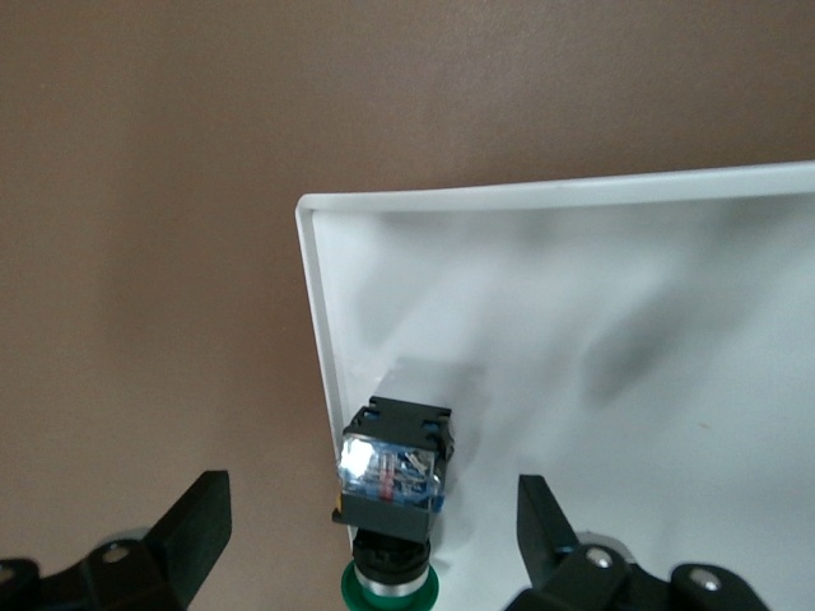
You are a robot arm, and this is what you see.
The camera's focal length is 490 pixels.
In the left-right direction, how far is the button at (394,477) from the fingers, in mm?
5 millimeters right

In the approach direction, what's the distance between the fingertips and the button at (394,477), in mm?
7 millimeters

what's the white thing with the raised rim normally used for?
holding or carrying items

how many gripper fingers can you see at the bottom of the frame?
Two gripper fingers are visible, one on each side.

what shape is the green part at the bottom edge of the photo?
It's round, like a disc.

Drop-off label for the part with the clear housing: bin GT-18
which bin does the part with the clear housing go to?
bin GT-18

